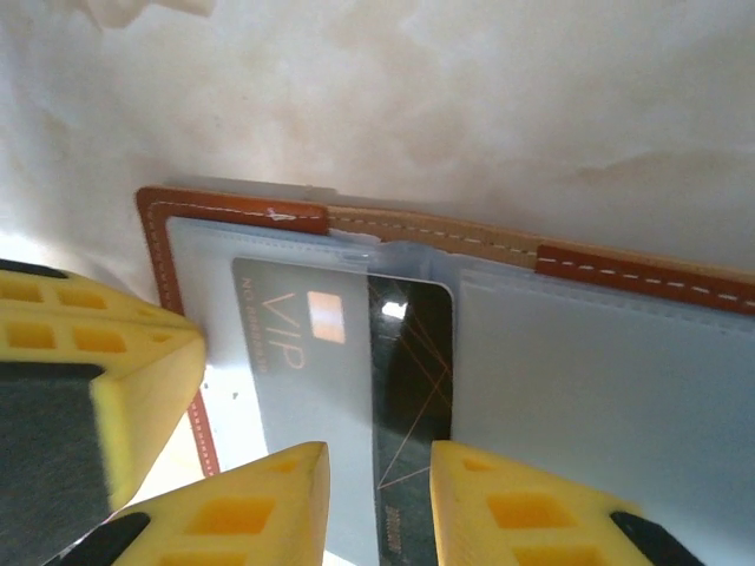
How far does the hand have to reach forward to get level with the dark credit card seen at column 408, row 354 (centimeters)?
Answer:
1.2 cm.
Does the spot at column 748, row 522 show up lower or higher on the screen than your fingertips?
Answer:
Lower.
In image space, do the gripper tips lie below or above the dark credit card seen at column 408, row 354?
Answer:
Below.
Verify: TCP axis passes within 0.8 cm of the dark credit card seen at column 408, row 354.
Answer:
No.
